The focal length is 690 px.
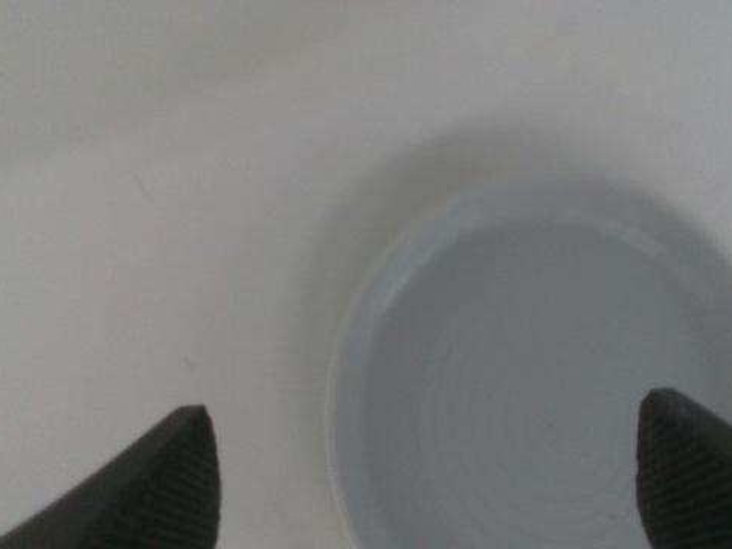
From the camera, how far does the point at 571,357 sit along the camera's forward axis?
0.908ft

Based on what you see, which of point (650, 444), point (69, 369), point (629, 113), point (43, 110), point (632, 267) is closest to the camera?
point (650, 444)

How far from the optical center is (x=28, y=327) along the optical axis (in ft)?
0.790

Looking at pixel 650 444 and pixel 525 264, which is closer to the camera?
pixel 650 444

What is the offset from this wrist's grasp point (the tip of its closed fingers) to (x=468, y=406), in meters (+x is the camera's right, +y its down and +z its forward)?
(0.028, 0.019, 0.143)

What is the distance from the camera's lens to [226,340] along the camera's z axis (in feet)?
0.830

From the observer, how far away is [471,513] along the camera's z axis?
0.827ft

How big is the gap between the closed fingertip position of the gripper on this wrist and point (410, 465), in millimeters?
139

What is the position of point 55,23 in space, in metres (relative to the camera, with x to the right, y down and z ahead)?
(-0.117, -0.095, 0.272)

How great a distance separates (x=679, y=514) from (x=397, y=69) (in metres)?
0.237

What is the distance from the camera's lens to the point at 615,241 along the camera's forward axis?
0.984 ft

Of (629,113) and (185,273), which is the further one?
(629,113)

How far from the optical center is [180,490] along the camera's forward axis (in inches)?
4.11

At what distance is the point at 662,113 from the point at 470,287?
0.463 ft

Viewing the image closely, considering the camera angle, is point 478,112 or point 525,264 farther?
point 478,112

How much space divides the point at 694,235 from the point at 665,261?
2.2 centimetres

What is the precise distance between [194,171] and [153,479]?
0.188 m

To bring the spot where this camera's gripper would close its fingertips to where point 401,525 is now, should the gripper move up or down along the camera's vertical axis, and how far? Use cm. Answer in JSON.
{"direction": "down", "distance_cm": 5.8}

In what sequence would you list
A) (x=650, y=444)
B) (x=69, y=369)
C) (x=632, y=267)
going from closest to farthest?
1. (x=650, y=444)
2. (x=69, y=369)
3. (x=632, y=267)

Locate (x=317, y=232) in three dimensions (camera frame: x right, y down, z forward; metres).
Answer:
(-0.019, -0.016, 0.271)

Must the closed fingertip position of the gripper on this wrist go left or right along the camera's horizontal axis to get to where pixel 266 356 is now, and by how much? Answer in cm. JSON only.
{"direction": "left", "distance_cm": 4.8}

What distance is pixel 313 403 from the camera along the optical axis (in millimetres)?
252

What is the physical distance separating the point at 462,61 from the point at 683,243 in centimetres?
13.0

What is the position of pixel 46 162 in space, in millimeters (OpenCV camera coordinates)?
(-114, -40, 257)

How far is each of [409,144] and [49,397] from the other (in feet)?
0.541

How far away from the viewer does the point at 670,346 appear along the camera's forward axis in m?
0.285

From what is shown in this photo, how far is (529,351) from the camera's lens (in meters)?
0.273
